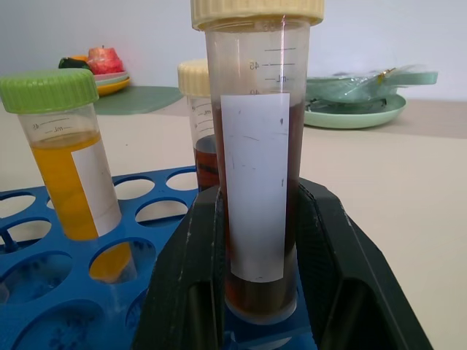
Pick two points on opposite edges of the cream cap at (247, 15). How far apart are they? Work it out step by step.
Actual size: about 3.2 cm
Edge pixels: (192, 15), (323, 15)
Apparent size = 323 - 192 = 131 px
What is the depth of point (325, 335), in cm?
6.6
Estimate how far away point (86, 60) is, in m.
0.689
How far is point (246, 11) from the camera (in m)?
0.063
